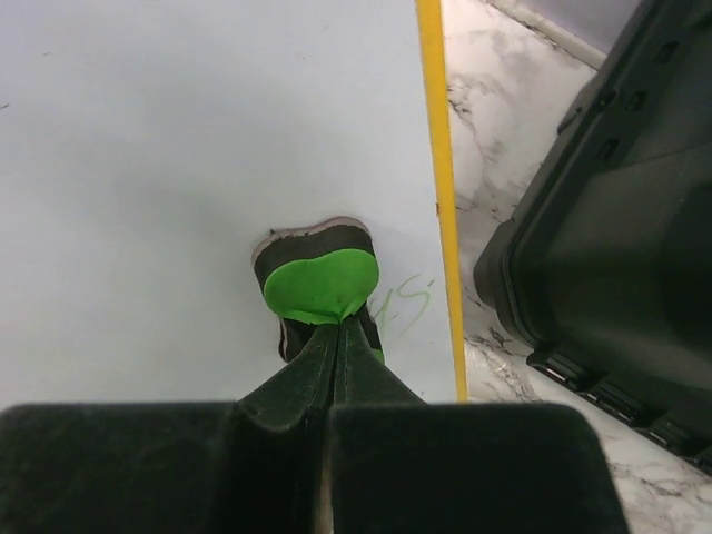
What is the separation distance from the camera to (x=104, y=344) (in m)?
0.158

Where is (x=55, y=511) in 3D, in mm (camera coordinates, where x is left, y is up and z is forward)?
(21, -16, 29)

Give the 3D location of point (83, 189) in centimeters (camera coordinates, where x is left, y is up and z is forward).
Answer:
(7.4, 2.2, 11.7)

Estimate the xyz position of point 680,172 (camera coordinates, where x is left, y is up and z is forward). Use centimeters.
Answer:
(-9.4, 2.8, 12.6)

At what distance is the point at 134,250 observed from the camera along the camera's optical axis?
13.4cm

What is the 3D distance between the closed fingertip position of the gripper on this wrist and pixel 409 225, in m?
0.042

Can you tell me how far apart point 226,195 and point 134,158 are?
26 mm

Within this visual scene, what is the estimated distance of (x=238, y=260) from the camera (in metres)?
0.147

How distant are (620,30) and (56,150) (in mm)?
333

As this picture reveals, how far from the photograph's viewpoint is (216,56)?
10.1 cm

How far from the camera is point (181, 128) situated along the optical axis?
11.1 centimetres

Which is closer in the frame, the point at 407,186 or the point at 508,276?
the point at 407,186

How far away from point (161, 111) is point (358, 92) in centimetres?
5.0

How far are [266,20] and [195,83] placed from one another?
23 millimetres

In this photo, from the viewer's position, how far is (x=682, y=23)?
0.590 feet

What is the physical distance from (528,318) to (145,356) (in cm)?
15.6

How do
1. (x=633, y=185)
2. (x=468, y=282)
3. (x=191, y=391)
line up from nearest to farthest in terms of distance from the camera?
(x=633, y=185) < (x=191, y=391) < (x=468, y=282)

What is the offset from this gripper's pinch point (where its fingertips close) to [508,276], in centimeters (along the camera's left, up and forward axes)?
(-7.2, 1.6, 4.2)

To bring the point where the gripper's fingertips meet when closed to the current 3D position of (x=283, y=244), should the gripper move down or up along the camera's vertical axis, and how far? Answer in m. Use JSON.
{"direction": "up", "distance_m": 0.028}

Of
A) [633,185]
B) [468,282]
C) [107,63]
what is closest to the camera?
[107,63]

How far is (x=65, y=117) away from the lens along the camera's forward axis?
0.103m

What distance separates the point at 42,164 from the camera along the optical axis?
4.31 inches

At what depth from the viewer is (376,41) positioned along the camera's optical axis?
0.106 metres

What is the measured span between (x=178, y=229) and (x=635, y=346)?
0.153 meters

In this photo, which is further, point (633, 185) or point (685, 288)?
point (633, 185)

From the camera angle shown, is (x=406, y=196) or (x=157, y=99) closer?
(x=157, y=99)

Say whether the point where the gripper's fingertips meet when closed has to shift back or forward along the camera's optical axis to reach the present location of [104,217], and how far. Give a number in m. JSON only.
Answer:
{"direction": "back", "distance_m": 0.025}
